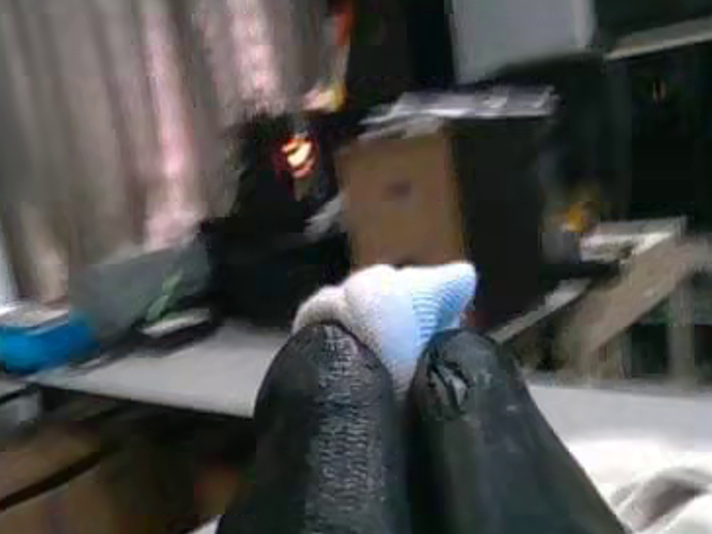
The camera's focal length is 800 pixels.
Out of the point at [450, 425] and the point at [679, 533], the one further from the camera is the point at [679, 533].
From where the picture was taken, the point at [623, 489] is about 61.2 cm away.
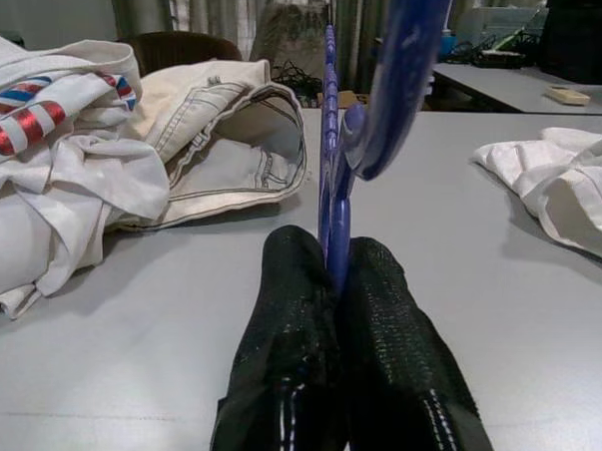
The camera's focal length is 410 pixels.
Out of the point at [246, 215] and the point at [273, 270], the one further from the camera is the point at [246, 215].
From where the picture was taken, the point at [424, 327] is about 6.7 cm away.
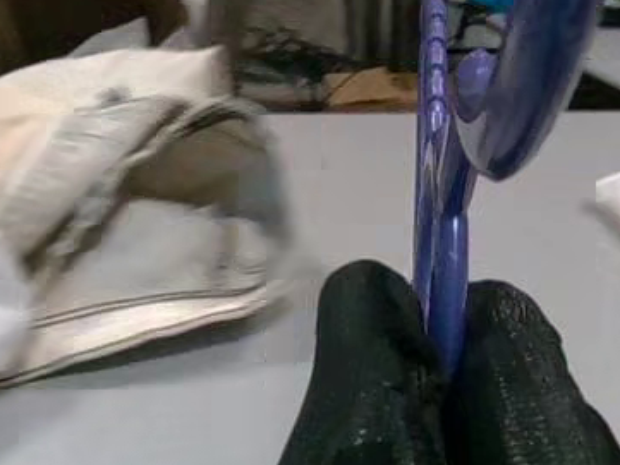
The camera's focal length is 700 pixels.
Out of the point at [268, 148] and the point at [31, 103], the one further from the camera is the point at [31, 103].
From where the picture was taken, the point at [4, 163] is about 37.2 cm away.
